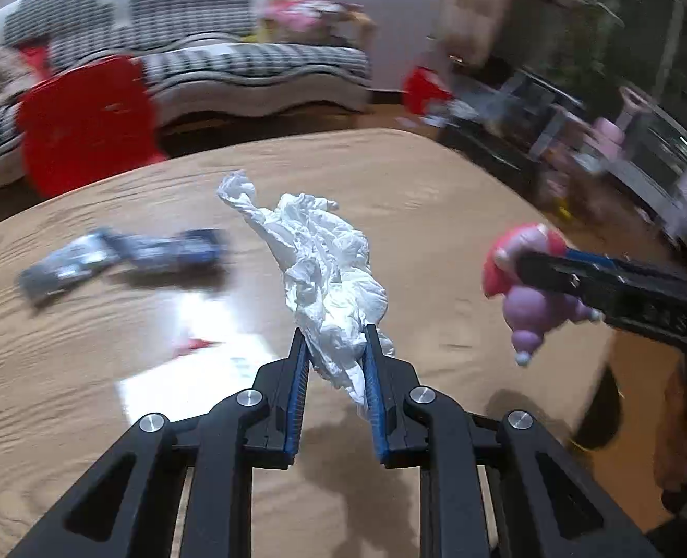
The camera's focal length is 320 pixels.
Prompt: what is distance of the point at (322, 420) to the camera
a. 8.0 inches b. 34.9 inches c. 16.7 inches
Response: a

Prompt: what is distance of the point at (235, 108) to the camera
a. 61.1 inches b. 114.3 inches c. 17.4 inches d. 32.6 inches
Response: d

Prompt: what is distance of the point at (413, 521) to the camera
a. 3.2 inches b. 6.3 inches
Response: b

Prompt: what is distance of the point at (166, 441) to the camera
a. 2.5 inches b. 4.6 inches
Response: a

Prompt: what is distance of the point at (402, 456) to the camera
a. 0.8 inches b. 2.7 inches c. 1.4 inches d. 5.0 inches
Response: b

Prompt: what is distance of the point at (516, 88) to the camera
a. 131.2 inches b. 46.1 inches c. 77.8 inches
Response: b

